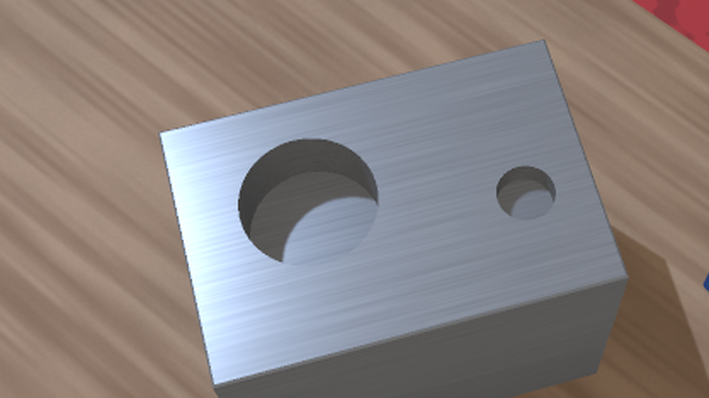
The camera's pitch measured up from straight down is 25°.
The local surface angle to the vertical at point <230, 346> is 90°.
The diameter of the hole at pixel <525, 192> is 1.2 cm.
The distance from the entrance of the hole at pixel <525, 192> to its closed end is 0.6 cm.
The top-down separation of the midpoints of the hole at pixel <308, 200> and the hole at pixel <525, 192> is 4.2 cm.
